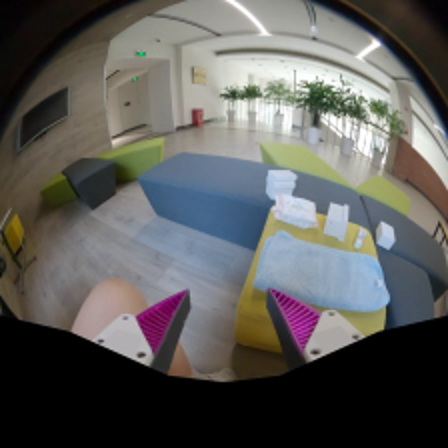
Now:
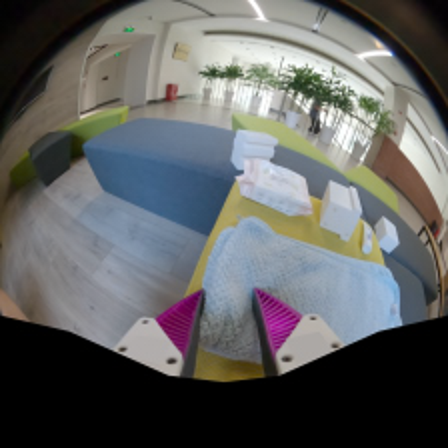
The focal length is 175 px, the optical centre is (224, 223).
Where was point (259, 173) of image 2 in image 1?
[284, 204]
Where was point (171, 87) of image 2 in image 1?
[196, 111]
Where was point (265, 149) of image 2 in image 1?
[288, 183]
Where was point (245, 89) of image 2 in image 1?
[266, 107]
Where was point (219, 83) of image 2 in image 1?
[240, 104]
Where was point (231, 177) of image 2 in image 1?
[267, 205]
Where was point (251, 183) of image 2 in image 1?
[279, 211]
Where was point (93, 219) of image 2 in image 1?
[151, 238]
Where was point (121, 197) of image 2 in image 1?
[175, 220]
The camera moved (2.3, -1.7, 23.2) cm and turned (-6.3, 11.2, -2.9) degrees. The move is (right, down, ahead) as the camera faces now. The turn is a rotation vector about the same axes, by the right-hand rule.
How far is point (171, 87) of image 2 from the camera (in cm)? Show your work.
Same point in image 1: (196, 111)
Lens distortion: too large to triangulate
Depth by eye ≈ 370.1 cm
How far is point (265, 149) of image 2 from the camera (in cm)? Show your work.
Same point in image 1: (288, 183)
Lens distortion: too large to triangulate
Depth by eye ≈ 46.6 cm
